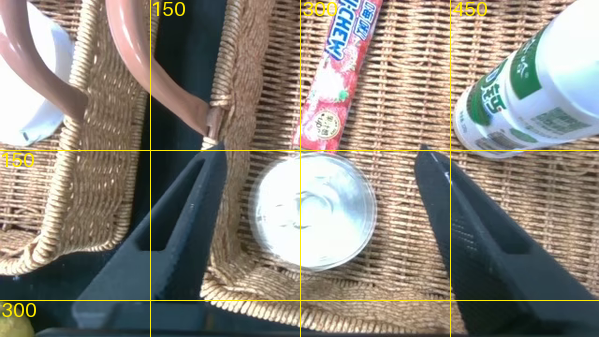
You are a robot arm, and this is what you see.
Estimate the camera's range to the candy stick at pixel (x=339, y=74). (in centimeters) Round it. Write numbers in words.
Twenty centimetres
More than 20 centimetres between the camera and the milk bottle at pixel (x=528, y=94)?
Nope
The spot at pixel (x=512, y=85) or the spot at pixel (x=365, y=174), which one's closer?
The spot at pixel (x=512, y=85)
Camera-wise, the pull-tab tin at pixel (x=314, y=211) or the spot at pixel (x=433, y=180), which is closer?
The spot at pixel (x=433, y=180)
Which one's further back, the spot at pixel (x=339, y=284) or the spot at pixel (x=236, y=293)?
The spot at pixel (x=339, y=284)
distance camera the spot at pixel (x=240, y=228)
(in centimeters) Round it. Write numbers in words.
Twenty-two centimetres
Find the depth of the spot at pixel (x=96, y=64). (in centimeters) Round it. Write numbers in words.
Eighteen centimetres
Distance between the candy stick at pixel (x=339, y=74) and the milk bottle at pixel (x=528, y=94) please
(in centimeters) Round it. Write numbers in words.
Eleven centimetres
